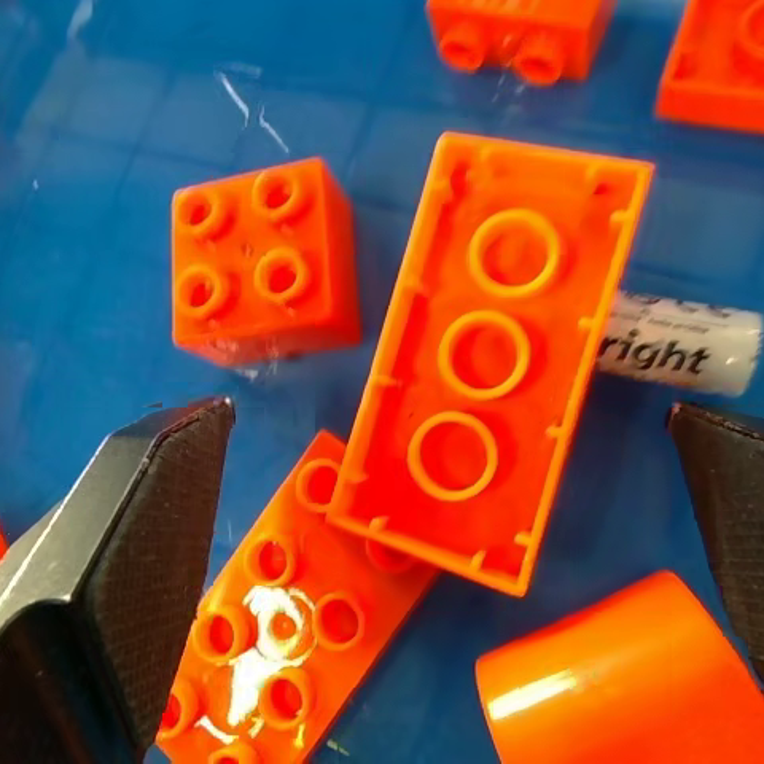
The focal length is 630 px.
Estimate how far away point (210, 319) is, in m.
0.112
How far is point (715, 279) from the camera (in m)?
0.110
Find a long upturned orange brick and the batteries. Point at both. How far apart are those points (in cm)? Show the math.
Long upturned orange brick: pixel (494, 358), depth ≈ 9.1 cm
Batteries: pixel (680, 344), depth ≈ 9.7 cm
Difference across the image ≈ 3.1 cm
Depth difference = 9.7 - 9.1 = 0.6 cm
Distance = √(difference across the image² + depth difference²) = √(3.1² + 0.6²) = 3.2 cm
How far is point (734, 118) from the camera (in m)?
0.111
